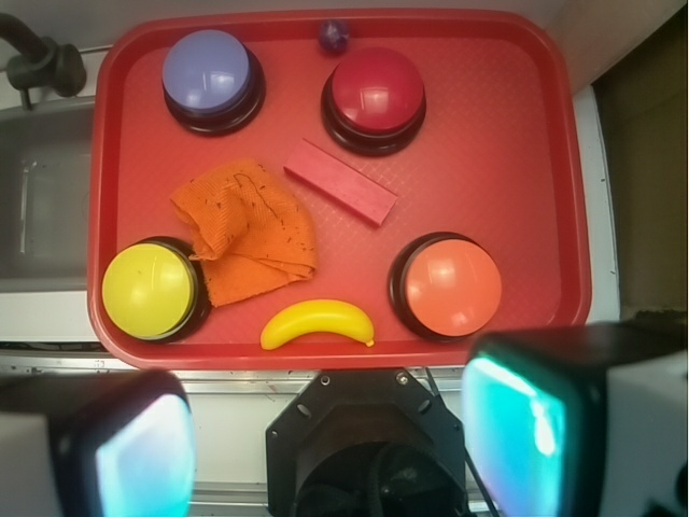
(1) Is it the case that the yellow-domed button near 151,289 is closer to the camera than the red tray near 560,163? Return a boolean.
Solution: True
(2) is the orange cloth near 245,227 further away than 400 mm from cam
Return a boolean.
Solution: False
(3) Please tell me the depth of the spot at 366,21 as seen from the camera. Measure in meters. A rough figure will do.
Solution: 0.30 m.
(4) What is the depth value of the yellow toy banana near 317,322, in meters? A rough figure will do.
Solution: 0.28 m.
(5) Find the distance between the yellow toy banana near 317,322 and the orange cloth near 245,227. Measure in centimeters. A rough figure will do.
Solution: 9 cm.
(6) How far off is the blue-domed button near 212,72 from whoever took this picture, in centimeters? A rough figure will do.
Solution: 28 cm.
